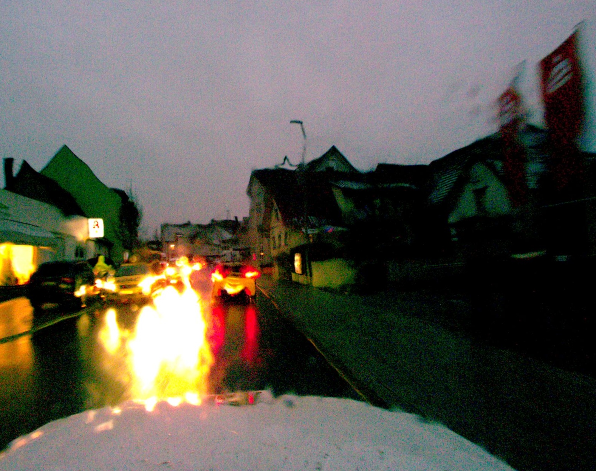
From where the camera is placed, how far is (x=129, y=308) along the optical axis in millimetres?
12999

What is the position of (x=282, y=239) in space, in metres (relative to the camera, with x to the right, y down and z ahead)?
(-1.44, 0.31, 32.54)

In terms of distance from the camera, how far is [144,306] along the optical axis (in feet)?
43.4

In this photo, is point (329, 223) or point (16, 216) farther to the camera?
point (329, 223)

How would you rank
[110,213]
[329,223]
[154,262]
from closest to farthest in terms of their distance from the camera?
[154,262], [329,223], [110,213]

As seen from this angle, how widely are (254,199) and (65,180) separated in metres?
23.0

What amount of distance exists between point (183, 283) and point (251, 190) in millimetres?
28585

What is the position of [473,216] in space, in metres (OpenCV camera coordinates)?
(10.44, -1.11, 24.92)

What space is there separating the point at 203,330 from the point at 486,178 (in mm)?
21474

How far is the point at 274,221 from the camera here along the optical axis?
35529 millimetres

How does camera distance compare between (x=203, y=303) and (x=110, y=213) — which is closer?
(x=203, y=303)

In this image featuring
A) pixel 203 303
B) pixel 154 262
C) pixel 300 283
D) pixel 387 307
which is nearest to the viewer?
pixel 387 307

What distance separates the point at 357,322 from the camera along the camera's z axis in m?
8.20

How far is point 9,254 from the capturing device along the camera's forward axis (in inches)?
575

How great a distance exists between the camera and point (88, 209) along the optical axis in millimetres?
35000

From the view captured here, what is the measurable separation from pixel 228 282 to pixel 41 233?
417 inches

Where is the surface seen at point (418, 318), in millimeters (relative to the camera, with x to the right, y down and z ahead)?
(2496, 1755, 8304)

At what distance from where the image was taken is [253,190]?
49023mm

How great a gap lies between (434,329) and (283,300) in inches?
249

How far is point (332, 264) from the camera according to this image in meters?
18.8

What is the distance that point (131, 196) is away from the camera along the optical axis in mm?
23480

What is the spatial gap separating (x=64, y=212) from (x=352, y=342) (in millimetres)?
20889

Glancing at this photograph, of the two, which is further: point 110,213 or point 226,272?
point 110,213
